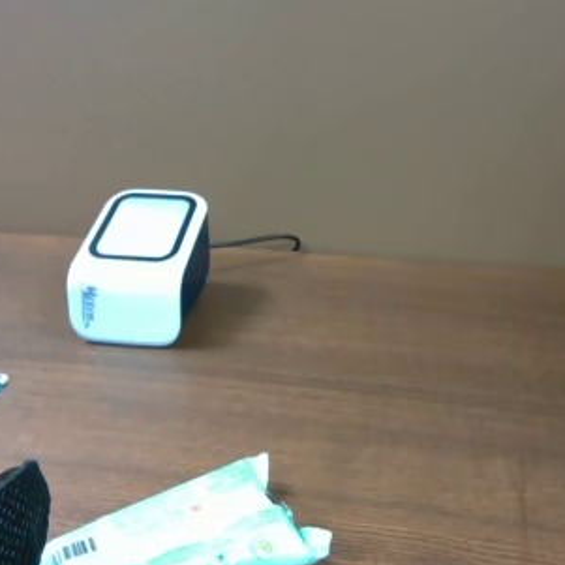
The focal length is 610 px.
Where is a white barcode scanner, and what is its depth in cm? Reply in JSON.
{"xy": [141, 263], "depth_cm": 45.5}
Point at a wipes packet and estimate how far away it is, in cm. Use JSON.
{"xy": [207, 541], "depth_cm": 26.6}
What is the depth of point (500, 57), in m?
0.542
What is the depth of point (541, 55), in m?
0.537
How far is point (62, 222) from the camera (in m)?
0.664
